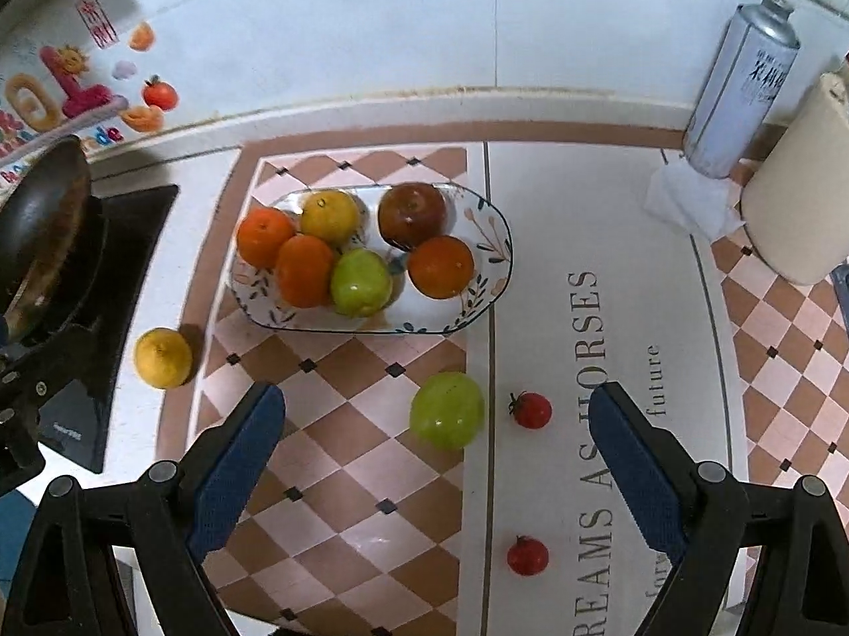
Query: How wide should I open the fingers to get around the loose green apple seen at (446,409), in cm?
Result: 5.5 centimetres
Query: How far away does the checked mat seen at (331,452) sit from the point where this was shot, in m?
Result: 0.322 metres
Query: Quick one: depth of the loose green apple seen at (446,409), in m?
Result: 0.284 metres
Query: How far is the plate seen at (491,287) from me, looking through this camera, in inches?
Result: 14.2 inches
